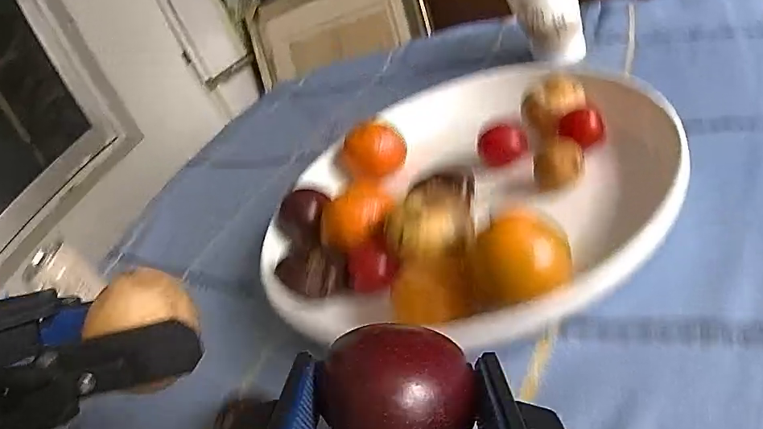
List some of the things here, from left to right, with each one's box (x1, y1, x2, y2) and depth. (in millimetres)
- white bowl: [260, 64, 690, 352]; 245 mm
- orange fruit: [320, 179, 394, 251]; 274 mm
- orange fruit: [340, 121, 407, 179]; 341 mm
- orange fruit: [391, 257, 475, 325]; 205 mm
- orange fruit: [470, 209, 573, 306]; 168 mm

